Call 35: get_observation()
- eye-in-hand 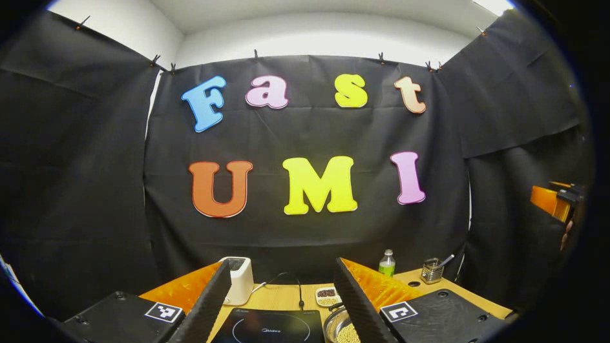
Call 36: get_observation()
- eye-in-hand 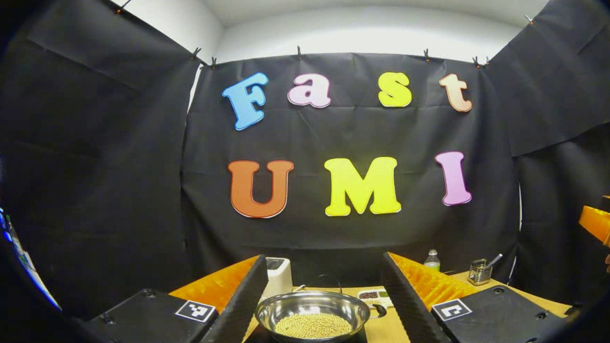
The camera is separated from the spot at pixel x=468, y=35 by 140.7 cm.
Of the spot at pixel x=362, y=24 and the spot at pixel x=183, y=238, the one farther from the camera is the spot at pixel x=362, y=24.
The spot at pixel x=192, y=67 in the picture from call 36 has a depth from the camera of 111.4 cm.
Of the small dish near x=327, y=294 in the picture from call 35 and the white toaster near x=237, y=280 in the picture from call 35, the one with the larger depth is the small dish.
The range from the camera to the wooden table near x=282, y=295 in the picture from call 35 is 63.9 cm.
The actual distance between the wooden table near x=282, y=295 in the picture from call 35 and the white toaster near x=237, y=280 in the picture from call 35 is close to 21.3 cm.
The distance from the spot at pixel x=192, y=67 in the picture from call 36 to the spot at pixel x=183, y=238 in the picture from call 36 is 110.9 cm.
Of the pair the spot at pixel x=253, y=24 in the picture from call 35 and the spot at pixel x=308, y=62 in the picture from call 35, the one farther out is the spot at pixel x=253, y=24 in the picture from call 35.
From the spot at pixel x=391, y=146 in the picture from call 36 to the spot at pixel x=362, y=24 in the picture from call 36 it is 176.9 cm.
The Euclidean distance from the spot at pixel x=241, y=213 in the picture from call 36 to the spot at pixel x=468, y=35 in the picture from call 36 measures 270.8 cm.
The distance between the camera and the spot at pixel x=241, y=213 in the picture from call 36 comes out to 98.1 cm.
